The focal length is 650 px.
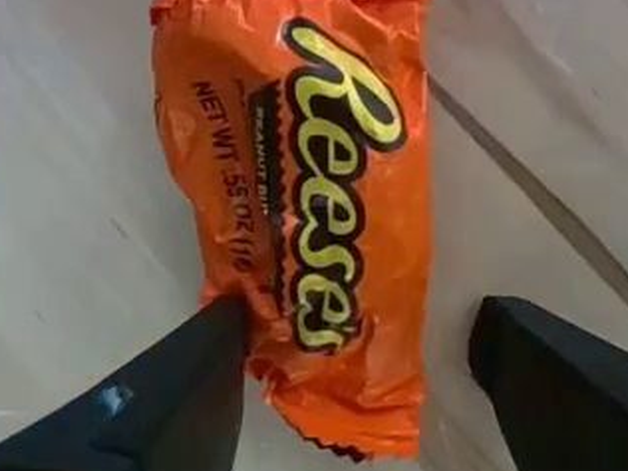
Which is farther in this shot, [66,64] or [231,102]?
[66,64]

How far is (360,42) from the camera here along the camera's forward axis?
0.085 metres

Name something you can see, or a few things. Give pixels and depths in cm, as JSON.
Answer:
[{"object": "orange candy", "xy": [309, 175], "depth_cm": 8.5}]

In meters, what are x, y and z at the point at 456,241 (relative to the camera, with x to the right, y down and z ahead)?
(0.022, 0.001, 0.101)

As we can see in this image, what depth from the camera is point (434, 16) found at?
99 millimetres

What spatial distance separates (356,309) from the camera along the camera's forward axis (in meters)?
0.090

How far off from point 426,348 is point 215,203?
0.040m

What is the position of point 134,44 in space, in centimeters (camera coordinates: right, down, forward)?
(-3.1, -3.3, 11.2)

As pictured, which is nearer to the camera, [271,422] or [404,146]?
[404,146]

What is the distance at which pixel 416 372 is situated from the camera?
0.097 metres

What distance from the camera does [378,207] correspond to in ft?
0.278

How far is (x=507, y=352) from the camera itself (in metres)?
0.095

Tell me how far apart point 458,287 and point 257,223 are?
0.110ft

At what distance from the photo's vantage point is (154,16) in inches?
3.48

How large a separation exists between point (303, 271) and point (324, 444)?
0.092ft

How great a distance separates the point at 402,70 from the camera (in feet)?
0.283

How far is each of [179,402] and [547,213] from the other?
0.061 meters
